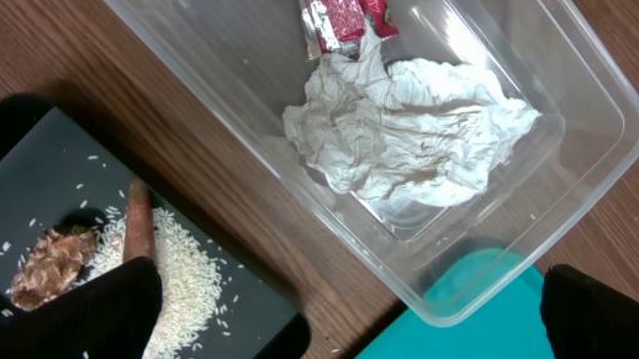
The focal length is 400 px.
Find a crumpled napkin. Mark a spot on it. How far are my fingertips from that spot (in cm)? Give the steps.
Where the fingertips would meet: at (350, 280), depth ≈ 9.5 cm
Crumpled napkin: at (407, 143), depth ≈ 29.2 cm
Ahead = object depth − fingertip depth = 29.2 − 9.5 = 19.7 cm
Right of the fingertips ≈ 4.0 cm
Down from the fingertips ≈ -3.0 cm
Total distance = √(ahead² + right² + down²) = √(19.7² + 4.0² + (-3.0)²) = 20.3 cm
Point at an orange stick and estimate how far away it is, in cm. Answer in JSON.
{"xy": [140, 222], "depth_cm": 29.1}
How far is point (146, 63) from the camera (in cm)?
29.7
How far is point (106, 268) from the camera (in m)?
0.309
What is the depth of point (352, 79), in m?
0.289
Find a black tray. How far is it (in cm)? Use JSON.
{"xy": [31, 162], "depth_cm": 29.2}
